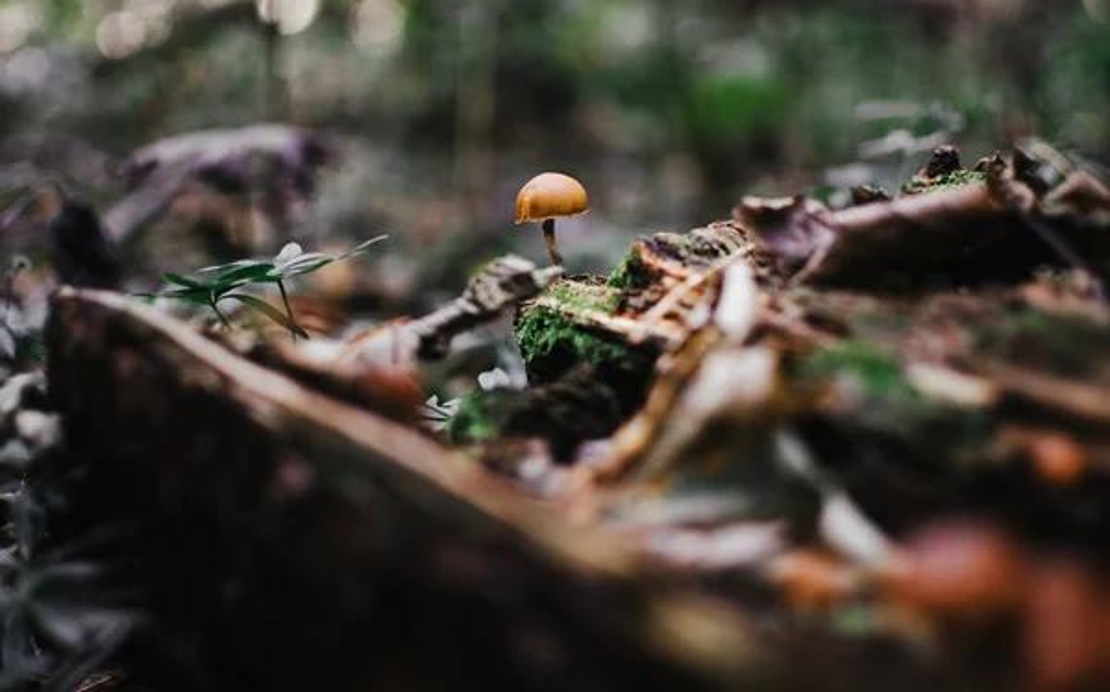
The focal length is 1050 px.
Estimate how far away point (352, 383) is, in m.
0.202
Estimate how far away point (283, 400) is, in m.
0.200
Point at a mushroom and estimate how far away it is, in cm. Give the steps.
Location: (552, 204)
Opposite edges: (552, 261), (557, 174)
Apparent span = sqrt((557 - 552)^2 + (261 - 174)^2) = 87 px
Real span ≈ 2.6 cm
Depth = focal length * real span / apparent span = 1050 * 2.6 / 87 = 31.4 cm
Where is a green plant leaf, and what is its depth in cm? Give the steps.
Location: (322, 258)
Opposite edges: (280, 271), (385, 237)
Apparent span = sqrt((385 - 280)^2 + (271 - 237)^2) = 110 px
Real span ≈ 3.1 cm
Depth = focal length * real span / apparent span = 1050 * 3.1 / 110 = 29.6 cm
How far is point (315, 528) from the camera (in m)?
0.189
